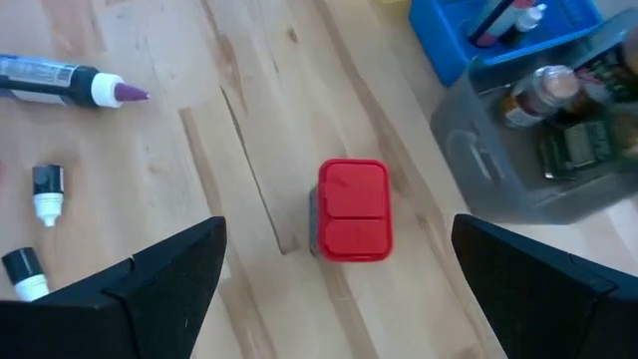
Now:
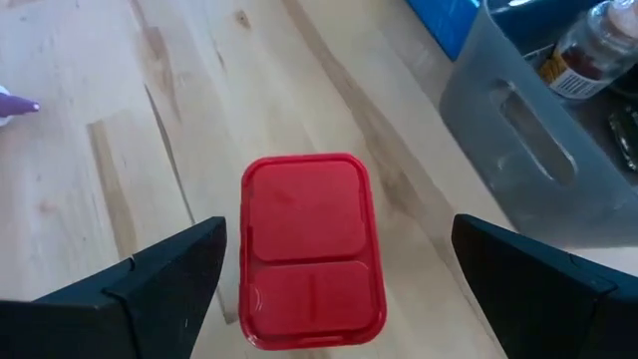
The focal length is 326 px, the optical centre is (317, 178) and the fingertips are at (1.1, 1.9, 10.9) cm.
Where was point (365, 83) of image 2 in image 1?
[380, 96]
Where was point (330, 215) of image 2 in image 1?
[368, 196]
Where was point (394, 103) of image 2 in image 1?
[399, 114]
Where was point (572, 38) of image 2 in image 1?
[523, 88]
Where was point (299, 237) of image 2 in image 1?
[351, 206]
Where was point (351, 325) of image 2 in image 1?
[376, 251]
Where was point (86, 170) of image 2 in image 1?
[181, 144]
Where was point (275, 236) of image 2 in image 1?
[338, 204]
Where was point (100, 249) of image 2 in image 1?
[195, 201]
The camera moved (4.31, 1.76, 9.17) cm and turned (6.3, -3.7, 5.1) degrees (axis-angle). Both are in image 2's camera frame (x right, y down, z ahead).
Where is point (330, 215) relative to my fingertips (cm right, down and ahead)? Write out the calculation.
Match in image 1: (368, 196)
Lens distortion: small
Corrected for the turn = (368, 196) rotated by (-6.3, 3.7, -5.1) degrees = (394, 227)
Shift in x = 394 - 330 = 64 px
Pixels from centre = 394 - 317 = 77 px
Depth = (focal length * move right - pixels from centre * move ahead) / shift = (326 * 4.31 - 77 * 9.17) / 64 = (1405.06 - 706.09) / 64 = 698.97 / 64 = 10.9 cm
Right of the camera = (x - centre x) * depth / focal length = (330 - 317) * 10.9 / 326 = 0.4 cm
Down from the camera = (y - centre y) * depth / focal length = (215 - 178) * 10.9 / 326 = 1.2 cm
From the fingertips = (right, down, depth) - fingertips = (0.4, 1.2, 10.9) - (1.1, 1.9, 10.9) = (-0.7, -0.7, 0.0) cm
Between the fingers? yes
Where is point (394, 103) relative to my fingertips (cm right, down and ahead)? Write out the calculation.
Match in image 1: (399, 114)
Lens distortion: small
Corrected for the turn = (399, 114) rotated by (-6.3, 3.7, -5.1) degrees = (416, 142)
Shift in y = 142 - 103 = 39 px
Pixels from centre = 142 - 178 = -36 px
Depth = (focal length * move down - pixels from centre * move ahead) / shift = (326 * 1.76 - (-36) * 9.17) / 39 = (573.76 - (-330.12)) / 39 = 903.88 / 39 = 23.2 cm
Right of the camera = (x - centre x) * depth / focal length = (394 - 317) * 23.2 / 326 = 5.5 cm
Down from the camera = (y - centre y) * depth / focal length = (103 - 178) * 23.2 / 326 = -5.3 cm
From the fingertips = (right, down, depth) - fingertips = (5.5, -5.3, 23.2) - (1.1, 1.9, 10.9) = (4.4, -7.2, 12.3) cm
Between the fingers? no
